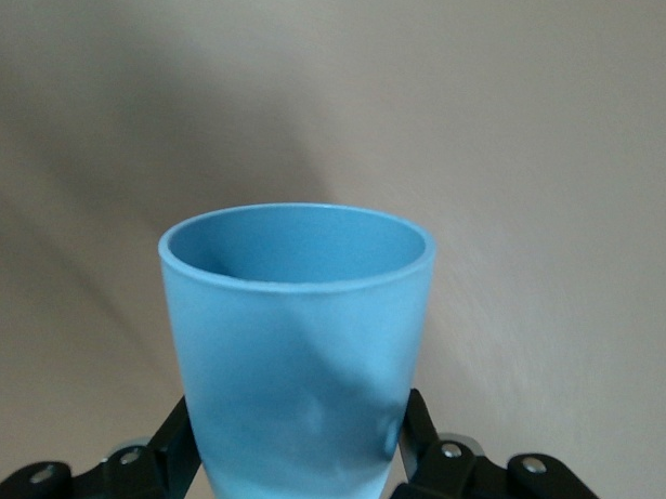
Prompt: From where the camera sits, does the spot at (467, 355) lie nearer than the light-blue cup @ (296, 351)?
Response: No.

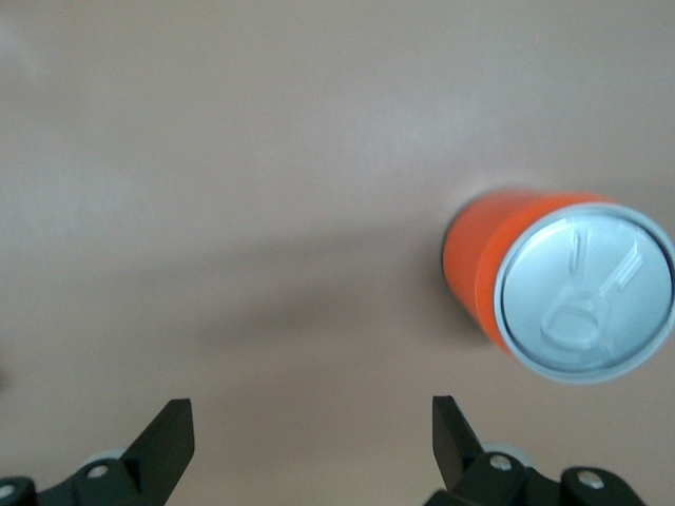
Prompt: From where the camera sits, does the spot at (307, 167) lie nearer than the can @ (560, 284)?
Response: No.

